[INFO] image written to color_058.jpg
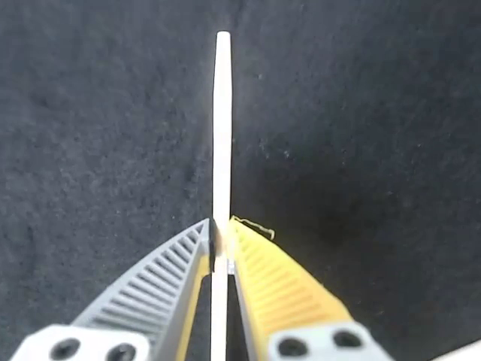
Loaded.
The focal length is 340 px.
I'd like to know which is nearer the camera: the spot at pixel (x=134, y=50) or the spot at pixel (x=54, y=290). spot at pixel (x=134, y=50)
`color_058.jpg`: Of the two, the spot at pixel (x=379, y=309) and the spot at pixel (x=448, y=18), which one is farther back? spot at pixel (x=379, y=309)
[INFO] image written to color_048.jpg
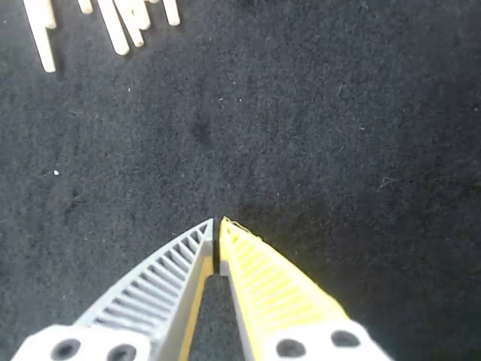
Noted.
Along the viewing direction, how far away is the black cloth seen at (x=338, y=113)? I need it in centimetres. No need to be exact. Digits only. 15
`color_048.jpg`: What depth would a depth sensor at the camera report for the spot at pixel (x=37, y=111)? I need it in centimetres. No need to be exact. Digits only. 17
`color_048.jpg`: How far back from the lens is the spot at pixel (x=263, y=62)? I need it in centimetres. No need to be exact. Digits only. 16
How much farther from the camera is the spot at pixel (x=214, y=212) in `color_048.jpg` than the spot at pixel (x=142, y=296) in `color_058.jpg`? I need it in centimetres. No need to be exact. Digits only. 6
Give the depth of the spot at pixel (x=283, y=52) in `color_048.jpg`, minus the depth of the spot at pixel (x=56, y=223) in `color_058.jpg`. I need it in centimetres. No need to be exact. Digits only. 3
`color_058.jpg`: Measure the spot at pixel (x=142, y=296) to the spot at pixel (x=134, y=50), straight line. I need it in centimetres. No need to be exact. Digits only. 7
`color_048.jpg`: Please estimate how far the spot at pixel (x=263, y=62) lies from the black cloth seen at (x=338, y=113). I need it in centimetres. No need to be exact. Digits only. 4
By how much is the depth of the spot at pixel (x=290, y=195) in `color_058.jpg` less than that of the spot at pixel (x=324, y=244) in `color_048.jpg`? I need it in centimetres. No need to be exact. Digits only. 3
